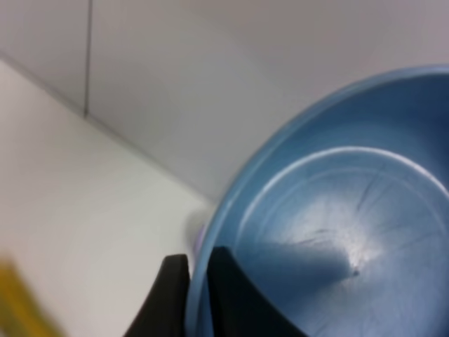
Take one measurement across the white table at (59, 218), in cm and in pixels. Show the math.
True size ~ 22.0 cm
Endpoints: (22, 274), (112, 140)
Size in pixels = sqrt((112 - 22)**2 + (274 - 140)**2) = 161 px
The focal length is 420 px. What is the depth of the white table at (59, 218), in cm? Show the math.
Depth = focal length * true size / size in pixels = 420 * 22.0 / 161 = 57.4 cm
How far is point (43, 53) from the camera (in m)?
0.591
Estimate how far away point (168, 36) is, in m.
0.435
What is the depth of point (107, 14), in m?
0.464
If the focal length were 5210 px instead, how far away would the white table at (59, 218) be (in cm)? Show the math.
Depth = focal length * true size / size in pixels = 5210 * 22.0 / 161 = 711.9 cm
